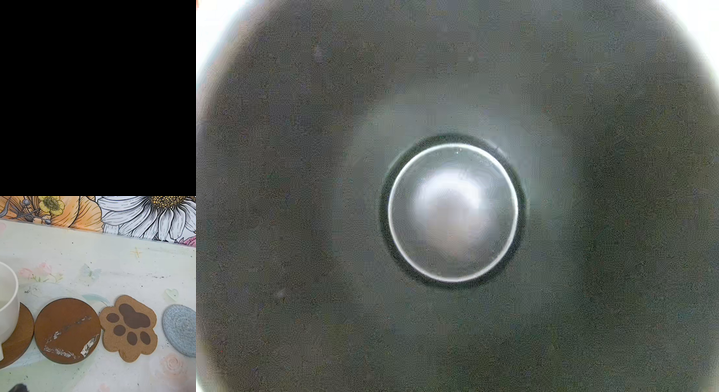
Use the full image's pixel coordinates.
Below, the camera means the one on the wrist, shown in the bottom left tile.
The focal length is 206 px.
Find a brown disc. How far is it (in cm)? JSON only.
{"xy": [14, 353], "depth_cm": 29.8}
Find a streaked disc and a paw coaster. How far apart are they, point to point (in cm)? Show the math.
Streaked disc: at (67, 330), depth ≈ 34.1 cm
Paw coaster: at (129, 327), depth ≈ 38.7 cm
Offset across the image ≈ 10.4 cm
Depth offset = 38.7 - 34.1 = 4.6 cm
Distance = √(offset across the image² + depth offset²) = √(10.4² + 4.6²) = 11.4 cm
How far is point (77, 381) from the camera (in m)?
0.311
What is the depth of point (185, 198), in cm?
53.4
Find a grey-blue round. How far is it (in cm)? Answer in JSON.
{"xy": [185, 330], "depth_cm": 42.2}
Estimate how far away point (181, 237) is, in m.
0.636
